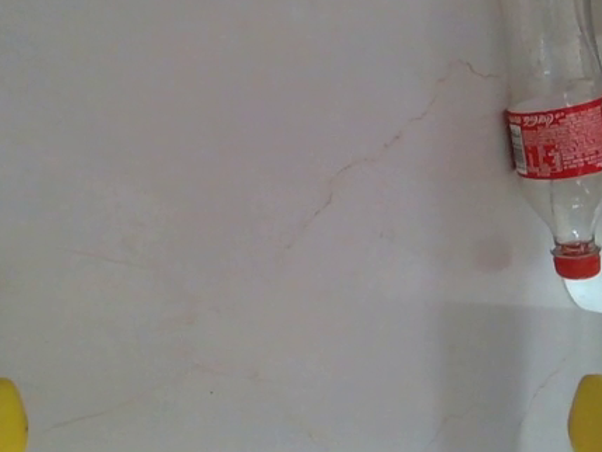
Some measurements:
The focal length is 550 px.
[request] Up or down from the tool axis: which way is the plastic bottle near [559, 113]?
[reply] In the tool frame, the vertical direction toward the plastic bottle near [559, 113] is down.
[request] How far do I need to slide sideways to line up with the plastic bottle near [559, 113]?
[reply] The side-to-side move that centers the gripper on the plastic bottle near [559, 113] is 0.158 m to the right.
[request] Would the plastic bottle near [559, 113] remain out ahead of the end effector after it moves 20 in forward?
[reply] no
